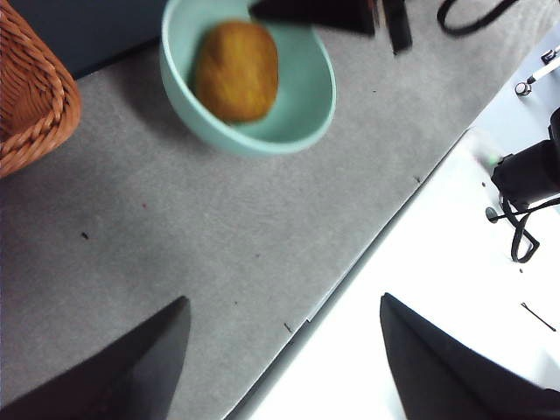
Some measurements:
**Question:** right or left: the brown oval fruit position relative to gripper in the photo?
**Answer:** Left

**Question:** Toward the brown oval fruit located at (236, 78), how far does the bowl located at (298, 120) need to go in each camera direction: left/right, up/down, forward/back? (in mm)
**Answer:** 44 mm left, 21 mm up, 34 mm back

